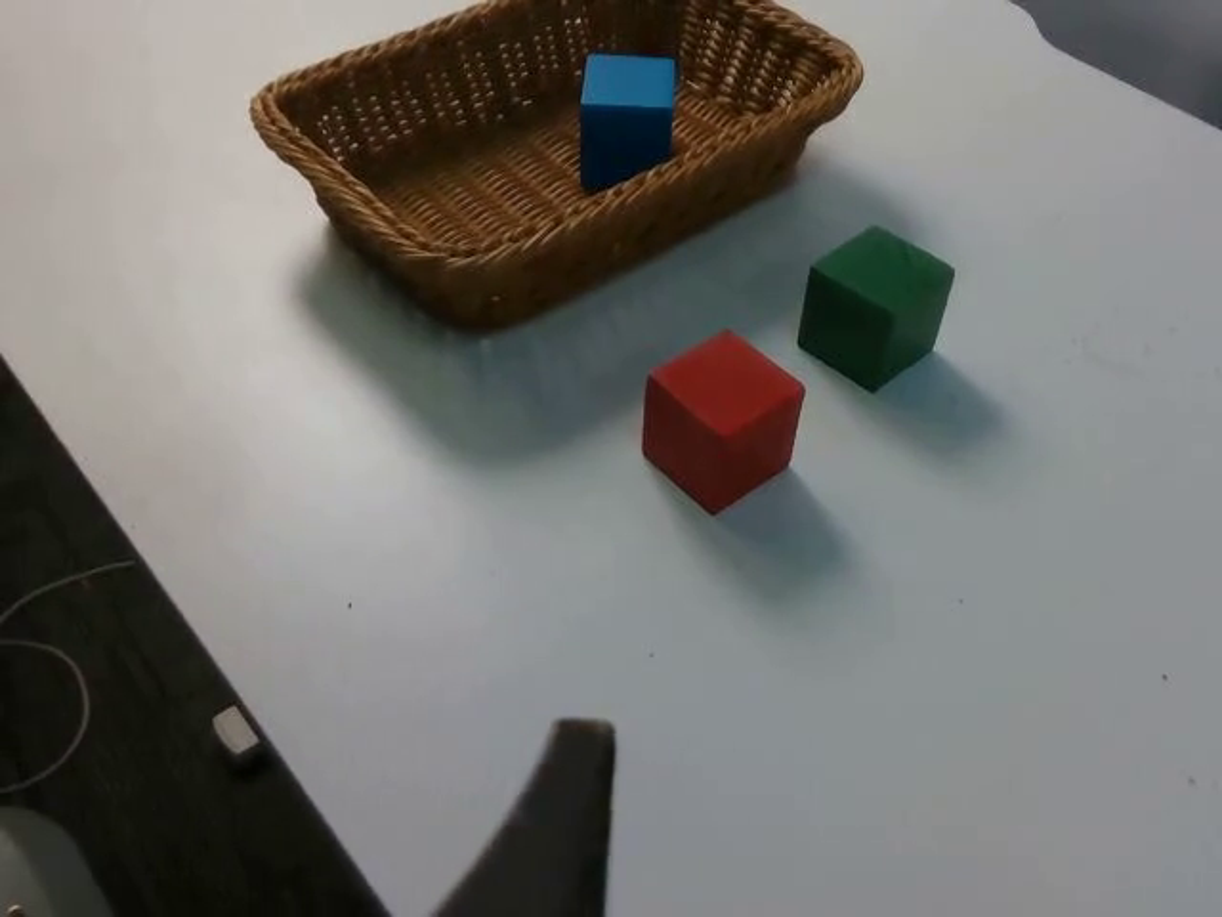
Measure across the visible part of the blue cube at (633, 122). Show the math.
Real size ~ 4.9 cm
Opposite edges: (581, 122), (673, 122)
Apparent size = 673 - 581 = 92 px
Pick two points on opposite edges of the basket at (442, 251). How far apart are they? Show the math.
Real size ~ 29.7 cm
Opposite edges: (334, 225), (829, 34)
Apparent size = sqrt((829 - 334)**2 + (225 - 34)**2) = 531 px
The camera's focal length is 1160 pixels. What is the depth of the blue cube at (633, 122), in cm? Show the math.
Depth = focal length * real size / apparent size = 1160 * 4.9 / 92 = 61.8 cm
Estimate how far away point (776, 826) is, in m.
0.413
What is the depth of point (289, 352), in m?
0.573
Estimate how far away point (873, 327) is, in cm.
54.4
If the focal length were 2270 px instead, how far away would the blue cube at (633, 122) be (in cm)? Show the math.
Depth = focal length * real size / apparent size = 2270 * 4.9 / 92 = 120.9 cm
